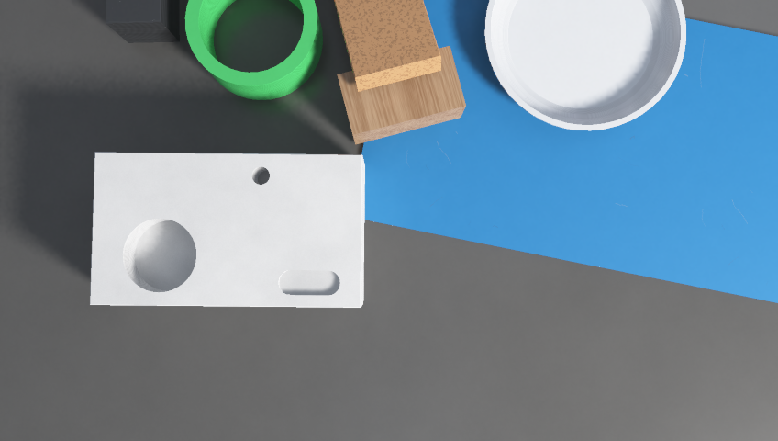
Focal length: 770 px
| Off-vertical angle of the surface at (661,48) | 59 deg |
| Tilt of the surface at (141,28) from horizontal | 90 deg |
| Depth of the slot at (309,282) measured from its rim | 0.4 cm |
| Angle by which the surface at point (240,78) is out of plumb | 90 deg |
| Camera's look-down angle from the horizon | 86 deg |
